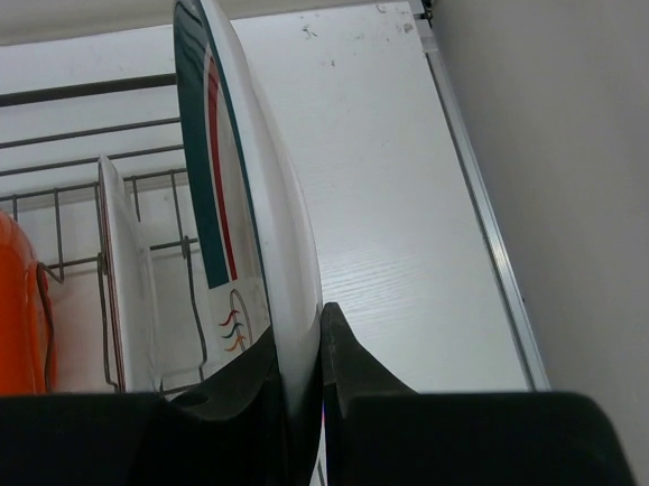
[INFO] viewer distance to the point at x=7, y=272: 23 centimetres
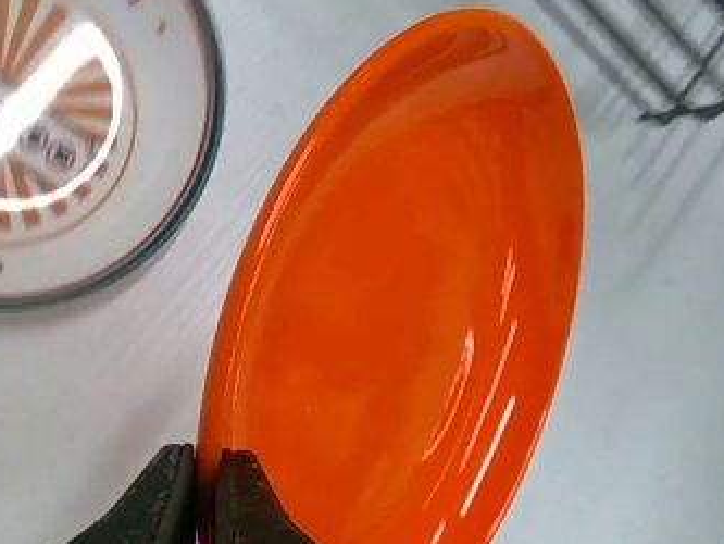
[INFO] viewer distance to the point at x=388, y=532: 18 centimetres
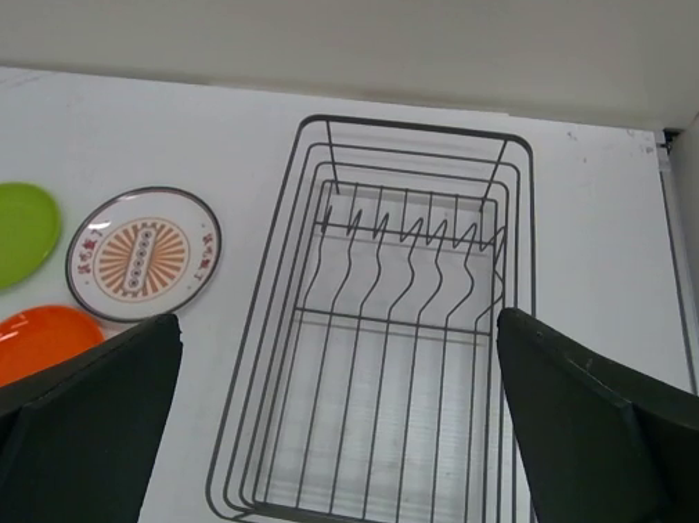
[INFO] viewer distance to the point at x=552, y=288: 61 centimetres
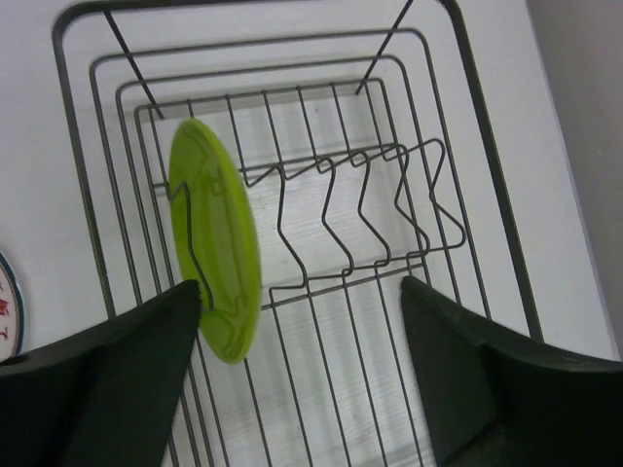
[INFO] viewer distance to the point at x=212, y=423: 30 centimetres
